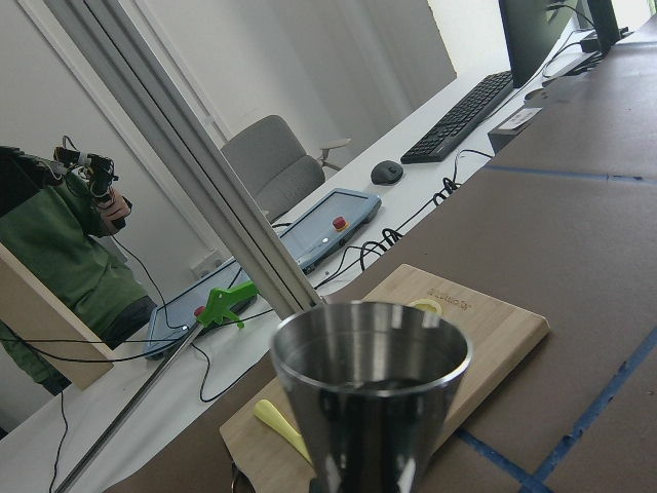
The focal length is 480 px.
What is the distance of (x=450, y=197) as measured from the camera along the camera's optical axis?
2.589ft

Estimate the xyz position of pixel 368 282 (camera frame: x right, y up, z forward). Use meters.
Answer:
(0.058, -0.050, 0.707)

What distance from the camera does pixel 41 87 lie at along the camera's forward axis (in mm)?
2074

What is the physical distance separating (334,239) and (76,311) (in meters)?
0.847

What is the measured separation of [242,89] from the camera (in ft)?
8.220

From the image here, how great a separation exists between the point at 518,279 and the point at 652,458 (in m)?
0.244

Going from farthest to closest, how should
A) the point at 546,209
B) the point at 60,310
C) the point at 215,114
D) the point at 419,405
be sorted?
the point at 215,114
the point at 60,310
the point at 546,209
the point at 419,405

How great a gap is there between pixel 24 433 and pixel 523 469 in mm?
1187

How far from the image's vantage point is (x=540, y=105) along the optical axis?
3.194ft

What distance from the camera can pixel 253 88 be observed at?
99.71 inches

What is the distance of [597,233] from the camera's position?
554 millimetres

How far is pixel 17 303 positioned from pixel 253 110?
175.0 centimetres

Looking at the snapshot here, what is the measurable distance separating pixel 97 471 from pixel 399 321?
0.852 m

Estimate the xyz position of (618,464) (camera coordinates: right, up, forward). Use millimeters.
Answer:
(215, -160, 353)

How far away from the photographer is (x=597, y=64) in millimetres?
920

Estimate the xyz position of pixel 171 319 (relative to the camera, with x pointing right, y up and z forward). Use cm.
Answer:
(-37.7, -17.0, 114.8)

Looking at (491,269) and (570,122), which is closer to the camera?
(491,269)

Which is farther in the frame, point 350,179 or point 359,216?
point 350,179

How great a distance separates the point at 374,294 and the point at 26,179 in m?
0.825

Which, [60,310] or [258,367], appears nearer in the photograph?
[258,367]

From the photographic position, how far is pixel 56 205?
144.5 cm

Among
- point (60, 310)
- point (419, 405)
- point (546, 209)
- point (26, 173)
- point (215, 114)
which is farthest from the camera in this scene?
point (215, 114)

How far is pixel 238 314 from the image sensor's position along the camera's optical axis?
1.059 meters
